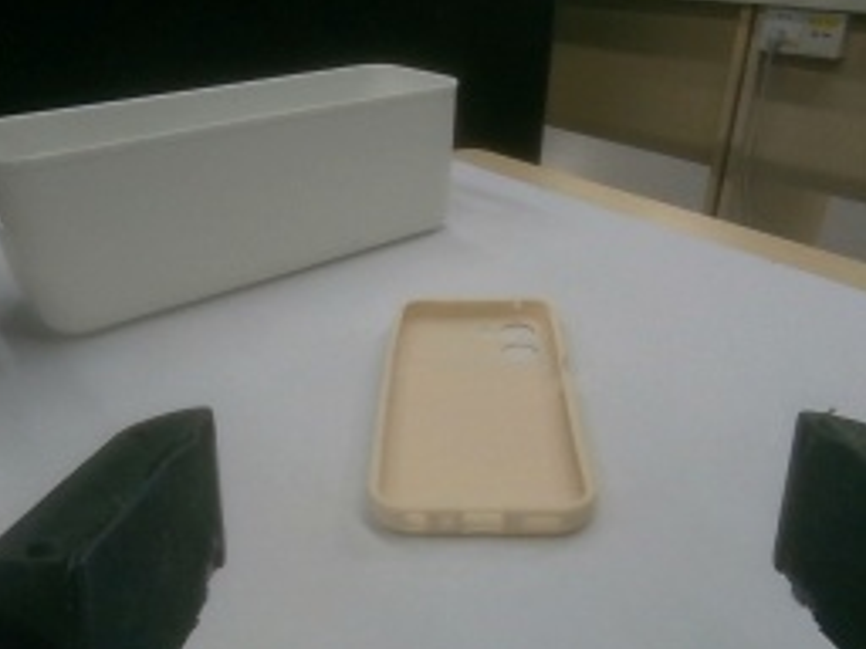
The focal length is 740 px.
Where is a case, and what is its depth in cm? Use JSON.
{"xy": [485, 414], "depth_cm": 32.0}
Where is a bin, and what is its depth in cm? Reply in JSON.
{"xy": [228, 184], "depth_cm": 38.8}
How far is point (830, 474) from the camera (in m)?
0.089
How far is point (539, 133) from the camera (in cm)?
151.2
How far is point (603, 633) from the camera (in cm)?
22.3
